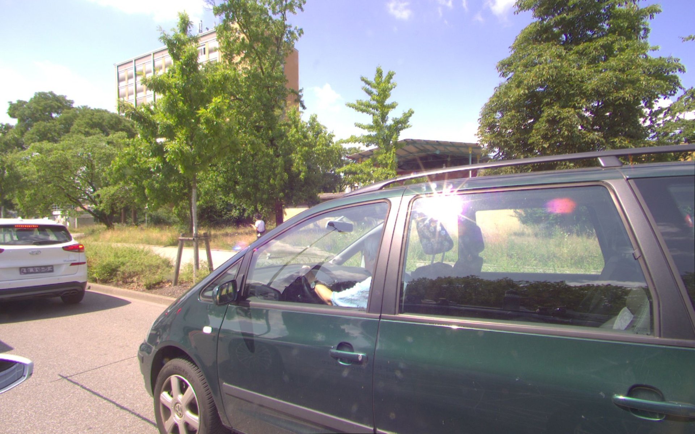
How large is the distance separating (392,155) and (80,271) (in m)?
12.5

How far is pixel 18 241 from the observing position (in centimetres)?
725

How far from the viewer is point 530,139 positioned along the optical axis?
1345cm

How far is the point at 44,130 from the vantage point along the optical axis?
161ft

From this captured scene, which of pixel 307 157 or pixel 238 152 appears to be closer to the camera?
pixel 238 152

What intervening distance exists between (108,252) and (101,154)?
70.7ft

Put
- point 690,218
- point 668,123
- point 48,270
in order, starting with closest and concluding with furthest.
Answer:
point 690,218 < point 48,270 < point 668,123

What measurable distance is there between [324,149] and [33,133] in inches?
2096

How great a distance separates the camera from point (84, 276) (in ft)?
21.8

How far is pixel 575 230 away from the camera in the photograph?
136 cm

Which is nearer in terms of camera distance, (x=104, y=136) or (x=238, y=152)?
(x=238, y=152)

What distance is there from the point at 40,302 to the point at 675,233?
373 inches

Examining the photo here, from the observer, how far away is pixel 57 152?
2742 cm

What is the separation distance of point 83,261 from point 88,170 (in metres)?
25.8

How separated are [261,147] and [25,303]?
570cm

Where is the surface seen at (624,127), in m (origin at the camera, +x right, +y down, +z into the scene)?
(9.69, -3.26, 12.46)

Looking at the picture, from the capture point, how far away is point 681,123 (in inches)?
703

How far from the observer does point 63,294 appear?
6.42 meters

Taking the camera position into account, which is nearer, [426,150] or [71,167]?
[71,167]

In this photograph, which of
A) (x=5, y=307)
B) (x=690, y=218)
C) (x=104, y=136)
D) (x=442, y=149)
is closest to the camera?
(x=690, y=218)

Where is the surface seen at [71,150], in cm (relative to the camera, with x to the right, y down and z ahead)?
(-2079, -527, 2672)

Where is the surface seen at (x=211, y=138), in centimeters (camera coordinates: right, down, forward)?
(-275, -165, 718)

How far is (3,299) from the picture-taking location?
19.4ft
